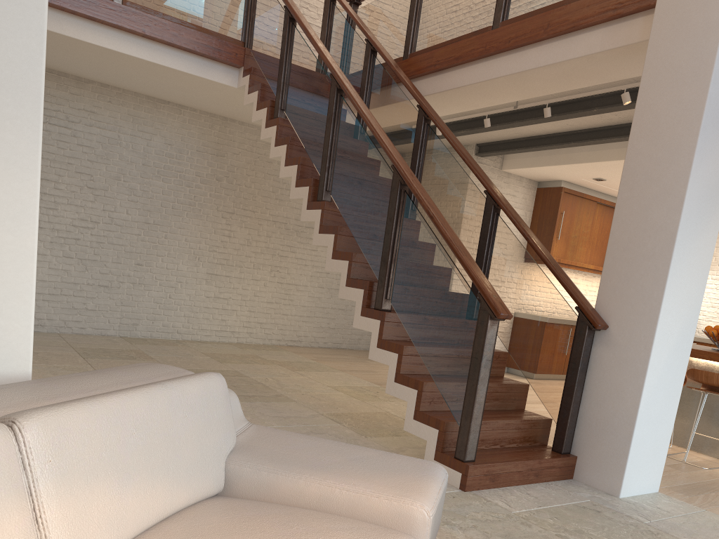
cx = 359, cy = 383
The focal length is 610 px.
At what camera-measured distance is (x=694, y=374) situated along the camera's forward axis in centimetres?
499

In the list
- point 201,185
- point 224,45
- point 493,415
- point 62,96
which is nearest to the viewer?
point 493,415

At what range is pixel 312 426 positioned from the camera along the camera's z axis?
4.54 metres

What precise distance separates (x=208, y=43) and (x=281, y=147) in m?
1.51

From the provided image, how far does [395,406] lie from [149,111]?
15.4 ft

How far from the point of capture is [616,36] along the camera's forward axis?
4112 mm

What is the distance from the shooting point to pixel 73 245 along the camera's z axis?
7.08 metres

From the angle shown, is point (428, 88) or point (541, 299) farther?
point (428, 88)

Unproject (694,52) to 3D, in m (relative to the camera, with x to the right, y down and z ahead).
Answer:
(1.90, -1.88, 3.48)

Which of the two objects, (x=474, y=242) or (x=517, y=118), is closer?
(x=474, y=242)

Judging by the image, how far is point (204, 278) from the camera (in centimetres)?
802

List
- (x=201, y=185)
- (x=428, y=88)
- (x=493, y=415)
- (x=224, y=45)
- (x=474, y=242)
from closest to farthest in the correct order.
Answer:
1. (x=493, y=415)
2. (x=474, y=242)
3. (x=428, y=88)
4. (x=224, y=45)
5. (x=201, y=185)

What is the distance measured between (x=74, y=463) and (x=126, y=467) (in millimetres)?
179

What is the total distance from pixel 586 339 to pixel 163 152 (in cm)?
574

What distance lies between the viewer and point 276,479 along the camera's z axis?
6.50ft

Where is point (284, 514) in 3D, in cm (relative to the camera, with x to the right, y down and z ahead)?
(-22, 39, 180)

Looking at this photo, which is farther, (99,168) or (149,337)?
(149,337)

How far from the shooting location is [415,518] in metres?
1.87

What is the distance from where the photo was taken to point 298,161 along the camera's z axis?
17.1 feet

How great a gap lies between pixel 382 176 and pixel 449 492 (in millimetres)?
2264

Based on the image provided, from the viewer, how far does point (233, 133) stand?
7.81 meters

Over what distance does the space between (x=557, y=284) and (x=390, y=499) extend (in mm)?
8446

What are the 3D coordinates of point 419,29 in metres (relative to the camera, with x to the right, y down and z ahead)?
(0.58, -3.39, 5.86)
